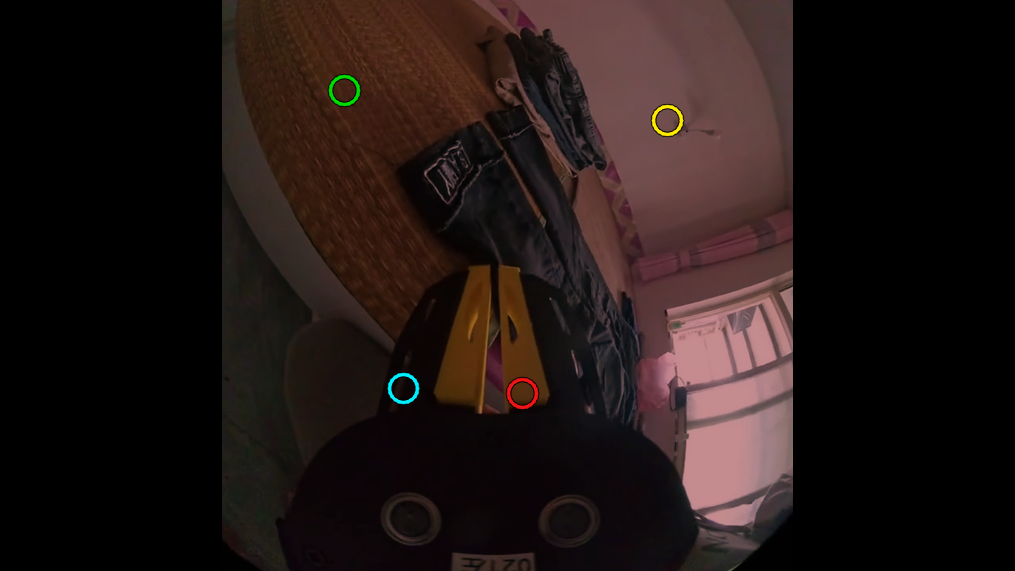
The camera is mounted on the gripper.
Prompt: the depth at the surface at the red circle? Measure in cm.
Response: 6.6 cm

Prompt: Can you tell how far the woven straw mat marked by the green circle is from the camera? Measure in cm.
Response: 10.1 cm

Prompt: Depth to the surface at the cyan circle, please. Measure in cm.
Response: 6.4 cm

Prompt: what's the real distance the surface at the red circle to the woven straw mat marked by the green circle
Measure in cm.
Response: 22.1 cm

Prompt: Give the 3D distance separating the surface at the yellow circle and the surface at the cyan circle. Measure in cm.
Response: 220.8 cm

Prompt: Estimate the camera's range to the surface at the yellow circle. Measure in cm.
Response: 123.5 cm

